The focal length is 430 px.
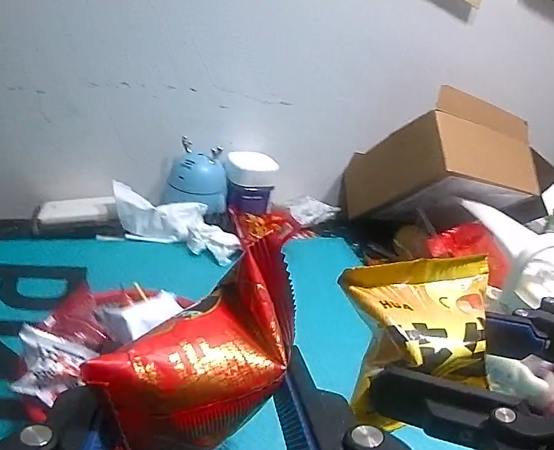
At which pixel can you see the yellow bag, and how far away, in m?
(423, 324), 0.145 m

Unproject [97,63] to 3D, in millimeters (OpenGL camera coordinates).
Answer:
(-231, 221, -507)

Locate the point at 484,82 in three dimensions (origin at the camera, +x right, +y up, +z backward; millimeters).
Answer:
(414, 274, -734)

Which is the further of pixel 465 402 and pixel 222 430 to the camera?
pixel 465 402

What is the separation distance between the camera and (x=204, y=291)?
0.48m

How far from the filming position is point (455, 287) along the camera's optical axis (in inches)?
6.43

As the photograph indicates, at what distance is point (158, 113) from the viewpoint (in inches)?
22.45

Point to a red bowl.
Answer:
[130, 303]

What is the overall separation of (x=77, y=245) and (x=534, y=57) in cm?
93.9

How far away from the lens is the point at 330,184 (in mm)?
722

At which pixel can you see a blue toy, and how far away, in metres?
(196,178), 0.561 metres

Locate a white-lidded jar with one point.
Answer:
(252, 181)

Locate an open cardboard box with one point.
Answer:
(444, 157)

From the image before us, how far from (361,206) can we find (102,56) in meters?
0.44

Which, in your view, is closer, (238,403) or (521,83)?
(238,403)

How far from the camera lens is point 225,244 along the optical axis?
53.6 cm

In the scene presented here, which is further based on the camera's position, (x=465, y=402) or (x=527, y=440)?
(x=465, y=402)

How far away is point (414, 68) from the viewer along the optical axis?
26.40 inches

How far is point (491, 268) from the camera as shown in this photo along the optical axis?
0.52 meters

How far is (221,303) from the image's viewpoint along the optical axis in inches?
4.07

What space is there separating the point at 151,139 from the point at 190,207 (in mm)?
121

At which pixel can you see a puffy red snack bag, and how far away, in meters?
(192, 373), 0.085 meters

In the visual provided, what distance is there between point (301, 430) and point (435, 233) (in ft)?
1.66
